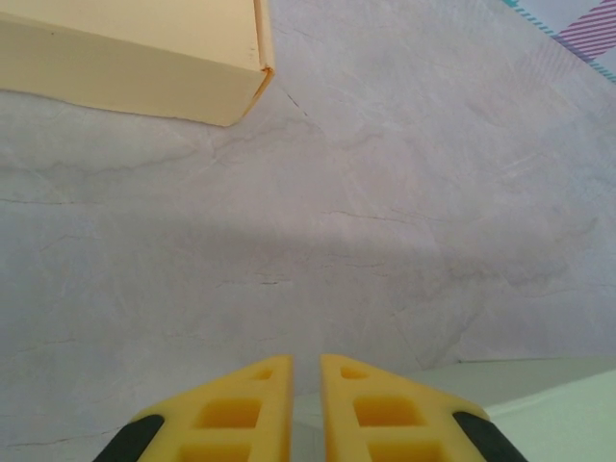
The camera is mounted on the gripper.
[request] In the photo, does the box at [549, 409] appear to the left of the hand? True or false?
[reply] False.
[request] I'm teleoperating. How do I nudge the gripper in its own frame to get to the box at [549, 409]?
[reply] Right 0.070 m, down 0.021 m and forward 0.006 m.
